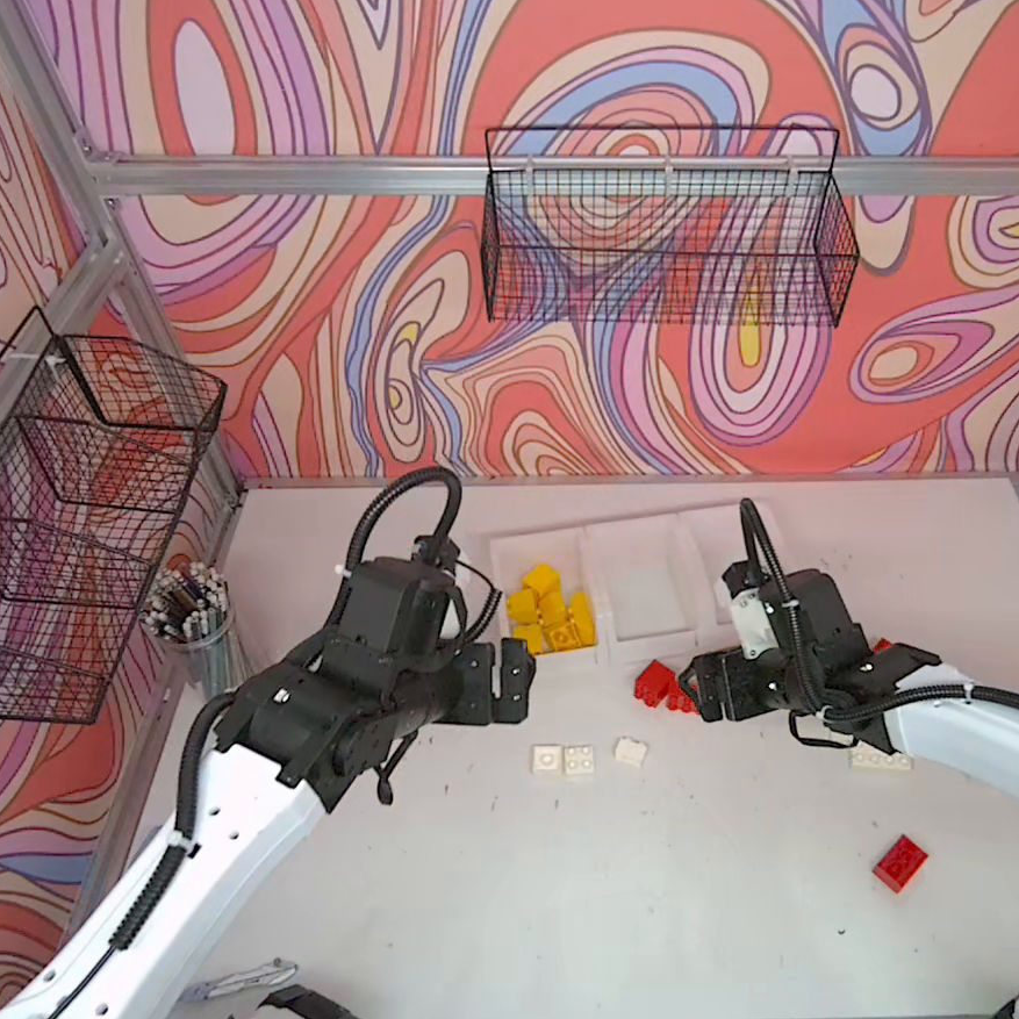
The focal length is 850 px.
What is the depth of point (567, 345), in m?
1.13
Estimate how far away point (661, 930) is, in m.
0.85
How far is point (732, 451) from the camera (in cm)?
126.8
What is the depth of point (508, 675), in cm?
67.5
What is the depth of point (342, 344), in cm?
111.5
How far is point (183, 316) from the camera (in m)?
1.06
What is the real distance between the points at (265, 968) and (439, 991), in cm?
16.7
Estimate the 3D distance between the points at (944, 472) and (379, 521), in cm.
100.2
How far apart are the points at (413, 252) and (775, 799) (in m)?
0.76
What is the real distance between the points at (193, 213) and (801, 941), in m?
1.03
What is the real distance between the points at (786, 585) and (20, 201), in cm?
83.2
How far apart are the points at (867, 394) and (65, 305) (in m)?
0.98
